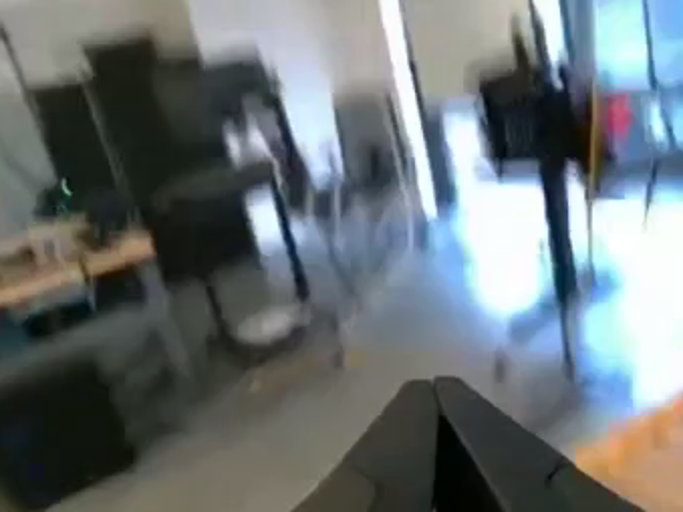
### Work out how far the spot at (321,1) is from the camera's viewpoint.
About 424 cm.

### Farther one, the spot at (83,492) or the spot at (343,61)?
That would be the spot at (343,61).

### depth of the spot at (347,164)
The spot at (347,164) sits about 428 cm away.

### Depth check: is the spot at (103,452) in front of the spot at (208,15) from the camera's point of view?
Yes

